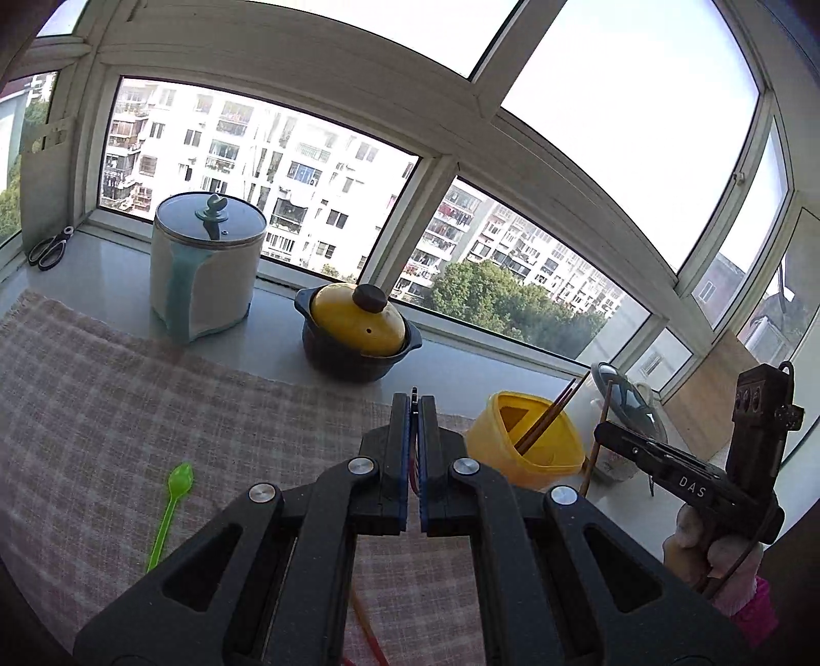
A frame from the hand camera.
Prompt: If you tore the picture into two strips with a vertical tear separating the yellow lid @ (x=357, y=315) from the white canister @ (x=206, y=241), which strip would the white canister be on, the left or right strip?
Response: left

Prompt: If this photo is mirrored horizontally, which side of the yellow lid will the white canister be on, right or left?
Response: right

